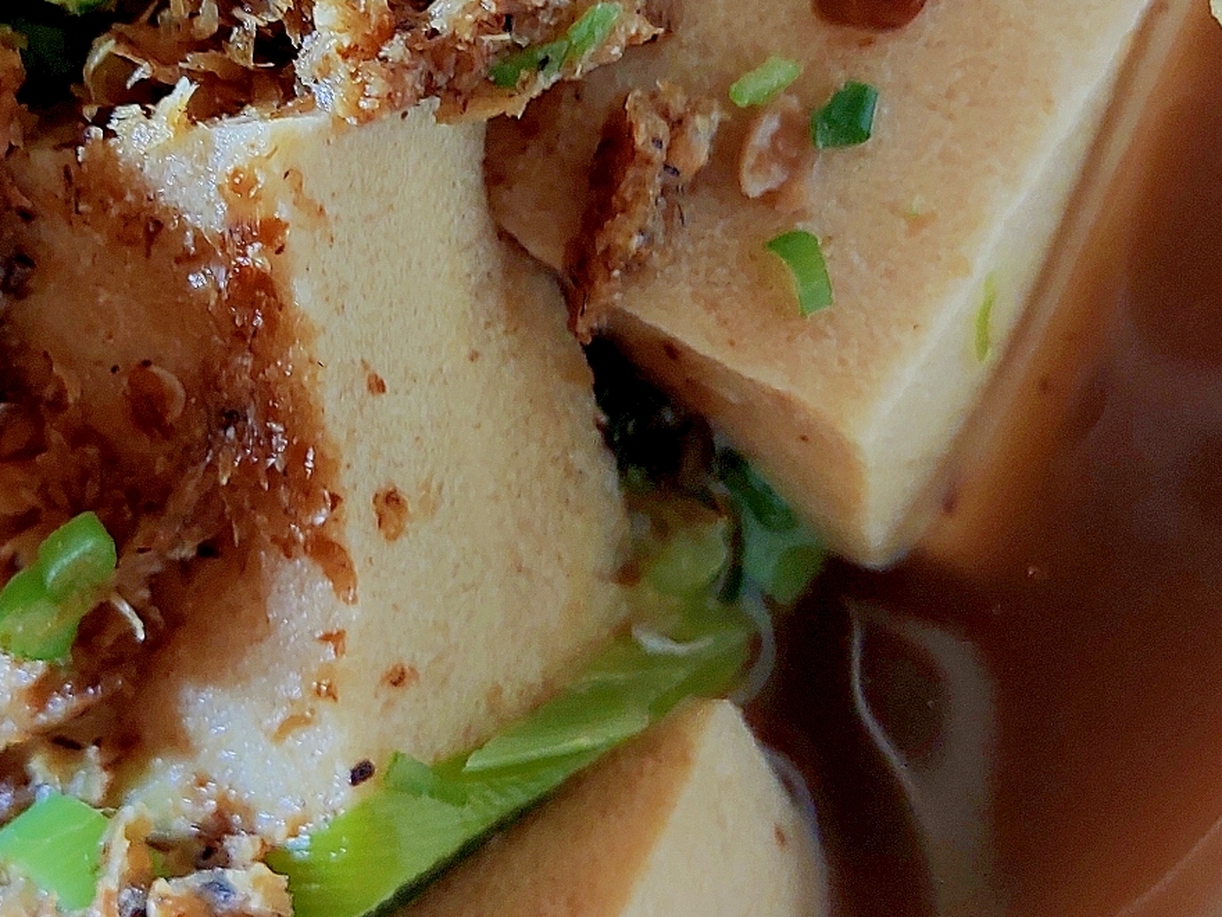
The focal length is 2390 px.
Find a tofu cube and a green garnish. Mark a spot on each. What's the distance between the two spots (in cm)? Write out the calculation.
Tofu cube: at (875, 199), depth: about 10.7 cm
Green garnish: at (503, 771), depth: about 10.6 cm
Offset in the image plane: about 3.0 cm
Depth offset = 10.7 - 10.6 = 0.1 cm
Straight-line distance = sqrt(offset in the image plane^2 + depth offset^2) = sqrt(3.0^2 + 0.1^2) = 3.0 cm
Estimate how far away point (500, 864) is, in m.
0.108
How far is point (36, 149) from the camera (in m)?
0.103
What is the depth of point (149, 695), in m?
0.106
